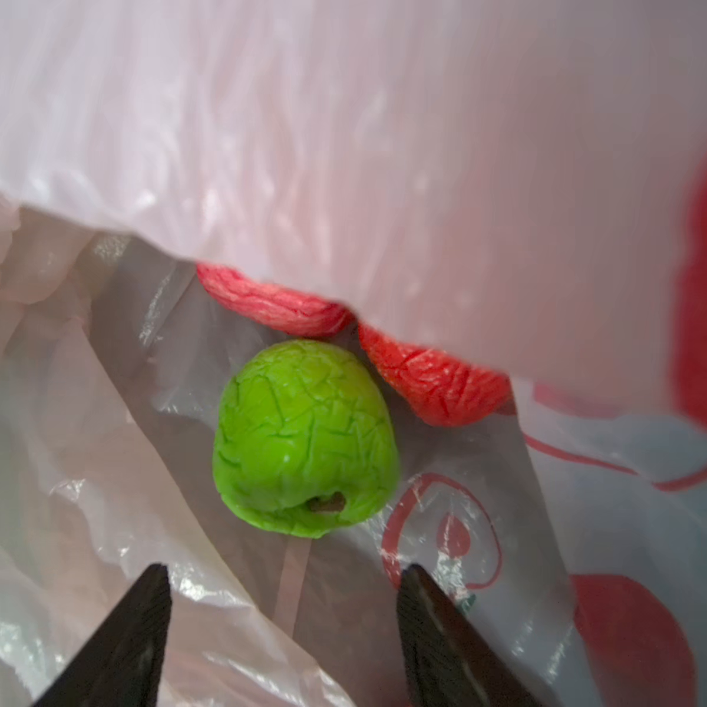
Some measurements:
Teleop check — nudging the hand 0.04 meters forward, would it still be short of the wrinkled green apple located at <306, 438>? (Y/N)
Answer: N
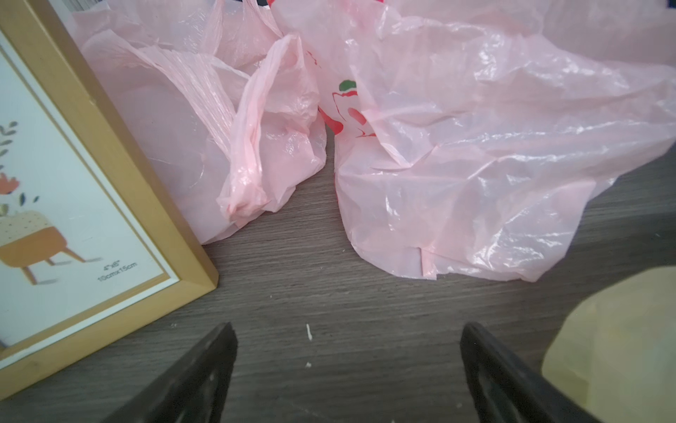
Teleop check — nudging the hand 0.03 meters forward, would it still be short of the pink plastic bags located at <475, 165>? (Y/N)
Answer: Y
